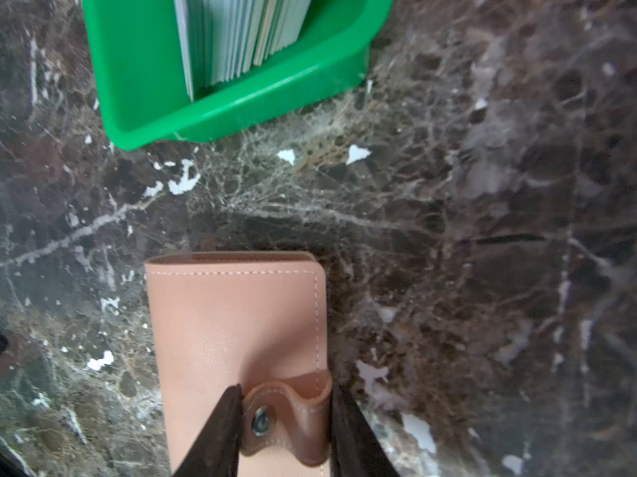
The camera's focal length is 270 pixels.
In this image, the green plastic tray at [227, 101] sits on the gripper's left.
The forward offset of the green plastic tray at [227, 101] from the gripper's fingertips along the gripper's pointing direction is 0.021 meters.
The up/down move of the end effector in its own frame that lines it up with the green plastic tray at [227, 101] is 0.088 meters up.
